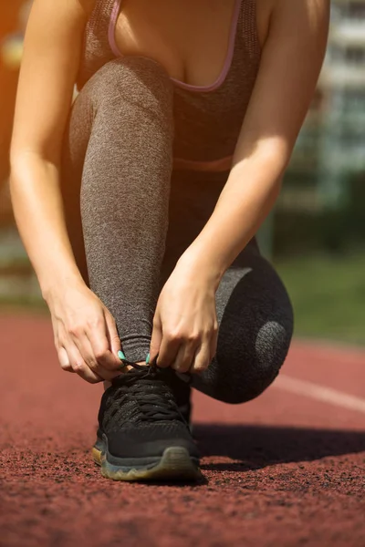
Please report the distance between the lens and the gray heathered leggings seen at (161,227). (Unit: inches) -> 63.0 in.
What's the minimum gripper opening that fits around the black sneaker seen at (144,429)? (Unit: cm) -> 9.8 cm.
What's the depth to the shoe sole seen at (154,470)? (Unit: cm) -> 142.7 cm.
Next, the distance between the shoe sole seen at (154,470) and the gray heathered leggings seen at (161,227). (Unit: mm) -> 310 mm.
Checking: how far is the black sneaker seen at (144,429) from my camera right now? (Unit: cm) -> 147.0 cm.
